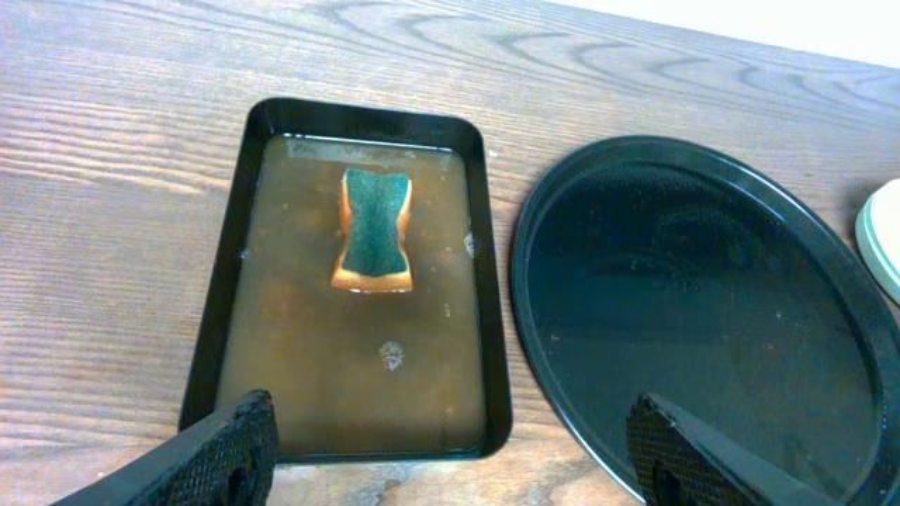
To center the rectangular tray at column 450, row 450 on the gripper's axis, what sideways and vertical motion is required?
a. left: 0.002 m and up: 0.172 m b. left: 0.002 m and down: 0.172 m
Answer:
b
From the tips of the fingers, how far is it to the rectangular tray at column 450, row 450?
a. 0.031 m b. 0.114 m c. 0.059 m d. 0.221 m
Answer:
d
